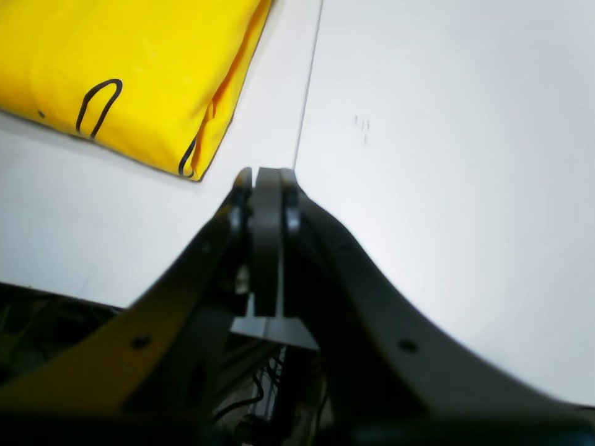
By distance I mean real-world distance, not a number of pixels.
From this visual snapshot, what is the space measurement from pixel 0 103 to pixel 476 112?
30.1cm

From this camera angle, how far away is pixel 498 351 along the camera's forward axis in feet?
0.552

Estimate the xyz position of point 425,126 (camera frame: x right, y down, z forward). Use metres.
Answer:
(0.071, -0.054, 0.197)

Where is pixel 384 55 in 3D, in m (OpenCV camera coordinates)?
(0.052, -0.102, 0.210)

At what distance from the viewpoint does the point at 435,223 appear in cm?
18.5

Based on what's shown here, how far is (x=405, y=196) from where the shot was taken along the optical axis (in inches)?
7.47

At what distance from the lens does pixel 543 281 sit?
6.81 inches

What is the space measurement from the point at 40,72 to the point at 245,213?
0.635 ft

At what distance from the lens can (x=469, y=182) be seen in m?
0.188

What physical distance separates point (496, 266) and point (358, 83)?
4.98 inches

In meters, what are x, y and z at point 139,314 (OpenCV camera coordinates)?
(-0.030, 0.017, 0.062)

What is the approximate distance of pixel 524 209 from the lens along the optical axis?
7.14 inches

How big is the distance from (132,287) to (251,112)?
130mm

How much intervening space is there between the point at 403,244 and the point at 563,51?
0.464 ft

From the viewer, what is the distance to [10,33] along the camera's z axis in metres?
0.205

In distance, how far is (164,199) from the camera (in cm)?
20.7

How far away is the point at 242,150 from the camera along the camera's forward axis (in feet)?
0.682

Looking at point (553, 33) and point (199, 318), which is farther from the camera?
point (553, 33)

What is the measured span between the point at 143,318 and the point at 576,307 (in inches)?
7.63

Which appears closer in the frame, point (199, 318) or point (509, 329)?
point (199, 318)
